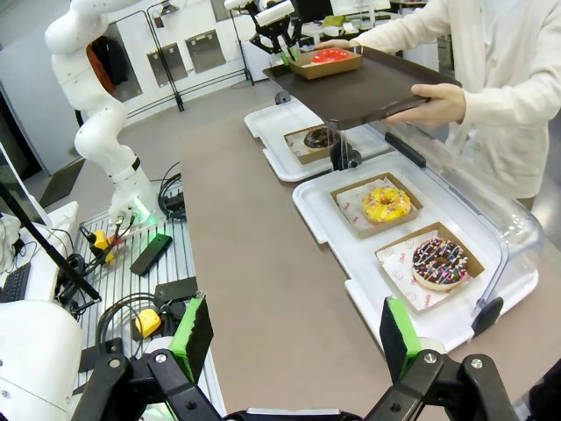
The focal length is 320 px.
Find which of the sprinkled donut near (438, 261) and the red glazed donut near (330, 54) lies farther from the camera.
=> the red glazed donut
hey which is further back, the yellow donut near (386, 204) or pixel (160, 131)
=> pixel (160, 131)
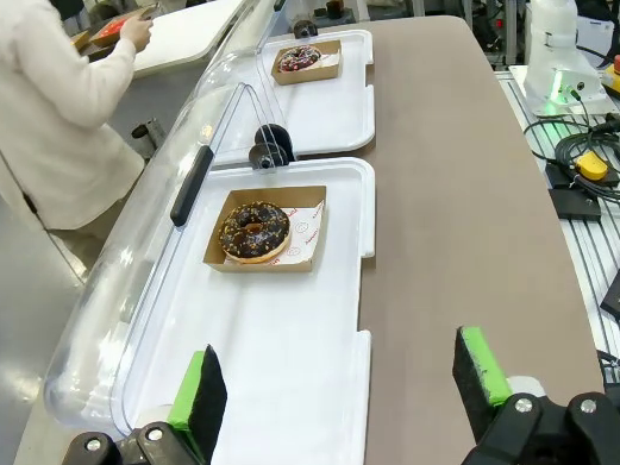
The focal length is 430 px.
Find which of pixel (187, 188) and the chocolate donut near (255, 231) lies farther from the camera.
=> the chocolate donut near (255, 231)
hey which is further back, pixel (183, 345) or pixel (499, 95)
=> pixel (499, 95)
